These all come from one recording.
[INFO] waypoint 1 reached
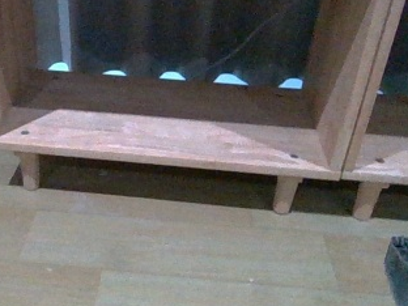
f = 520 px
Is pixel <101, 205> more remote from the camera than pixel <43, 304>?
yes
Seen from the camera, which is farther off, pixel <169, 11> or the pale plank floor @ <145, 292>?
pixel <169, 11>
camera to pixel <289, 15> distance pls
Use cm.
approx. 107cm
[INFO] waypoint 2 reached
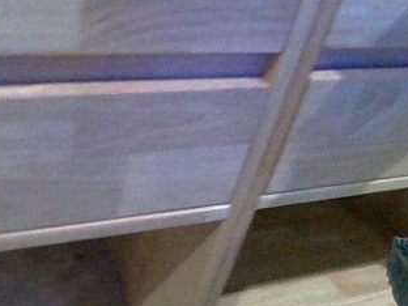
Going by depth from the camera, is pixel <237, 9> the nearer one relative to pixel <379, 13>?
yes
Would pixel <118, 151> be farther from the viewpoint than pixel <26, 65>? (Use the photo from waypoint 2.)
yes
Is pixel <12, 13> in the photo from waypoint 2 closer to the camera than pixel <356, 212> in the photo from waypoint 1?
yes
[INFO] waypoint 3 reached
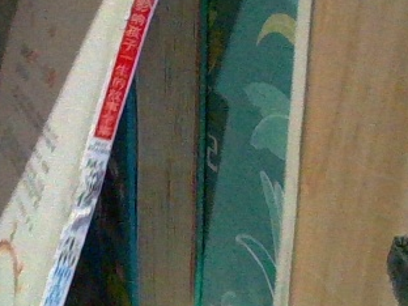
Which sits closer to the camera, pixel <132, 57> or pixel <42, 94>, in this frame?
pixel <132, 57>
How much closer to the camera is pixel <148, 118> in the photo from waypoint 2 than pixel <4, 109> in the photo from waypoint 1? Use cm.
51cm
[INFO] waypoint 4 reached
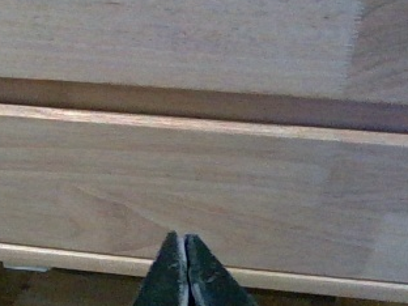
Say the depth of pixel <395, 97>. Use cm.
approx. 35cm
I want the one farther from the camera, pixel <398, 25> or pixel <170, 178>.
pixel <170, 178>
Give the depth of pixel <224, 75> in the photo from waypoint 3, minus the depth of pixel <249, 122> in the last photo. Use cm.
-16cm
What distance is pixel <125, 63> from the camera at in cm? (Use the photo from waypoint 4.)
approx. 34cm
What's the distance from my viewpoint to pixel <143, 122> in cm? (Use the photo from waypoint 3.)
approx. 22cm
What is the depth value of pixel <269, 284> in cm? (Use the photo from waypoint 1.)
approx. 83cm
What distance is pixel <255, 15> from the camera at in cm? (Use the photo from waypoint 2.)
approx. 38cm
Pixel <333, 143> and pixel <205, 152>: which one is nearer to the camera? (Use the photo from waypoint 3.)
pixel <333, 143>
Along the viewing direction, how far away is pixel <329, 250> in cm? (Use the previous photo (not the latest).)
approx. 19cm
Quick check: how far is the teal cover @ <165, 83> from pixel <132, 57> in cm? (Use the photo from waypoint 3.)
approx. 7cm
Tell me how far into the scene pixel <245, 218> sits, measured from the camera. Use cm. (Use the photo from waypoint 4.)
approx. 41cm
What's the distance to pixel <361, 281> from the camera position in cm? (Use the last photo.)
approx. 44cm
